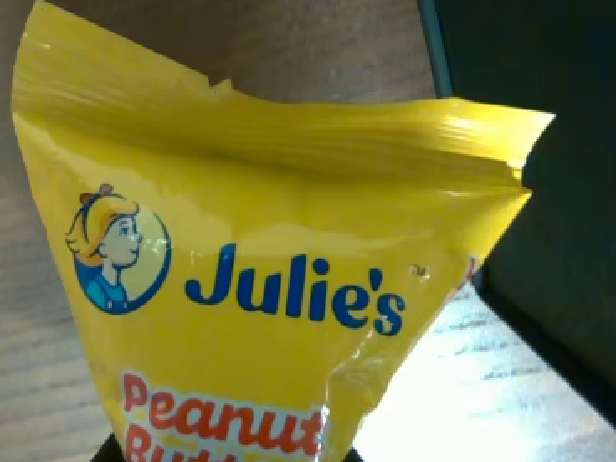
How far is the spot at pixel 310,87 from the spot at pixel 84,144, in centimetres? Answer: 6.7 centimetres
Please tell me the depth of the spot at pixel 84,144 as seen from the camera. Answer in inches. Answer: 2.8 inches
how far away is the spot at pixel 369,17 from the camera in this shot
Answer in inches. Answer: 4.9 inches
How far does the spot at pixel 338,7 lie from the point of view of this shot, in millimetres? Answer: 123 millimetres
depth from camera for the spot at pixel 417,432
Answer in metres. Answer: 0.159 metres
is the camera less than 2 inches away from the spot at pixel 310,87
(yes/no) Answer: No
